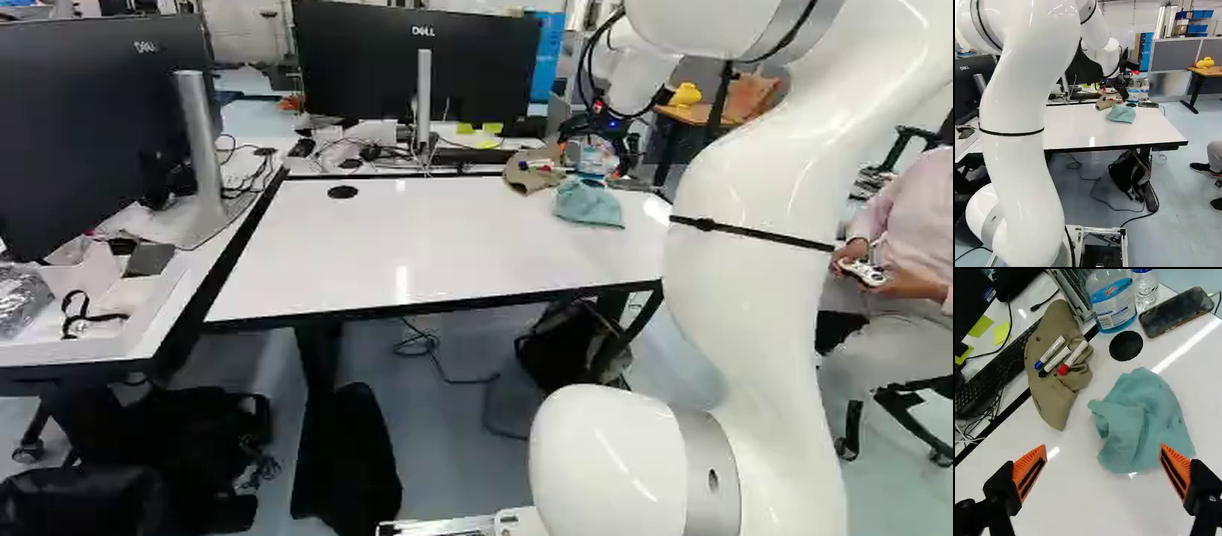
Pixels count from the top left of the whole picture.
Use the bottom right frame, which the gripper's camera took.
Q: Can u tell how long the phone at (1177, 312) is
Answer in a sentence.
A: In real life, the phone at (1177, 312) is about 0.165m long.
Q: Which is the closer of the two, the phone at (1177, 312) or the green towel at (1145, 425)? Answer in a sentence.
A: Comparing how far the phone at (1177, 312) and the green towel at (1145, 425) are from the camera, the nearer is the green towel.
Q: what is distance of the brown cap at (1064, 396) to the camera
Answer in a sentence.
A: The brown cap at (1064, 396) is at a depth of 0.376m.
